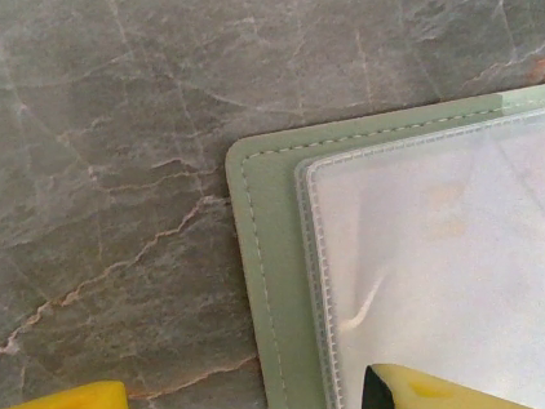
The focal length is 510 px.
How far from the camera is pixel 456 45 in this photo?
10.8cm

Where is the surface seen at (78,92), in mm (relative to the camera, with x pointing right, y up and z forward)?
(-36, 21, 92)

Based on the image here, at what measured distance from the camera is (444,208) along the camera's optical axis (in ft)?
0.362

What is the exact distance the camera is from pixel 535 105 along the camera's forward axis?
0.372 feet

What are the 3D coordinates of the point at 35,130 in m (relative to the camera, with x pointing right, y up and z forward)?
(-0.044, 0.014, 0.092)

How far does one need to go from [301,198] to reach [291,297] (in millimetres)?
22

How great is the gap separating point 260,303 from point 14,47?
69mm

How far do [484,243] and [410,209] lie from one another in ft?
0.062

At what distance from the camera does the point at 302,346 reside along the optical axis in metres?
0.113

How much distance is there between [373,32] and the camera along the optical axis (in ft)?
0.339

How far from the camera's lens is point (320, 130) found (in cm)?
10.3

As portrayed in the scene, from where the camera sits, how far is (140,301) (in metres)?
0.103

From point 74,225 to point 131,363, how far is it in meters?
0.032

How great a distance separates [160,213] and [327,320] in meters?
0.043

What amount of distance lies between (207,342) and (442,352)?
5.2cm

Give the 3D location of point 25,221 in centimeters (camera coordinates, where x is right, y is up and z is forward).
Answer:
(-4.8, -0.3, 9.4)

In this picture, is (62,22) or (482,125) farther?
(482,125)

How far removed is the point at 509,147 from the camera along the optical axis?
0.110 m

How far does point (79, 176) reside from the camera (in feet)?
0.312
